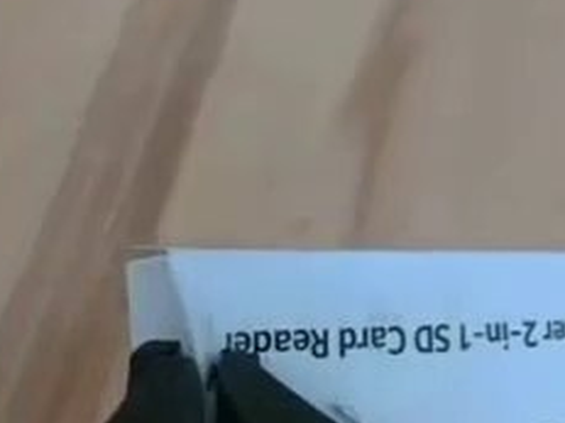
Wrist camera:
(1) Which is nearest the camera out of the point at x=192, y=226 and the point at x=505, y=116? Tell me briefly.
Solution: I'd say the point at x=192, y=226.
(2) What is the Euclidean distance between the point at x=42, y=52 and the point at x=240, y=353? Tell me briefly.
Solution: Close to 10.3cm.
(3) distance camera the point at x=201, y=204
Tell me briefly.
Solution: Estimated at 18.2cm.
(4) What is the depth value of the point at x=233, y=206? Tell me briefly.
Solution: The camera is 18.5cm from the point at x=233, y=206.
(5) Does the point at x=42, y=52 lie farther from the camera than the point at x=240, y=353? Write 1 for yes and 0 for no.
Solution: 1
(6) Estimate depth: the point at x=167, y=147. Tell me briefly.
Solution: That's 18.2cm.
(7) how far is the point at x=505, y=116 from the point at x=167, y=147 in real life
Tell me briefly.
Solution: My estimate is 9.2cm.
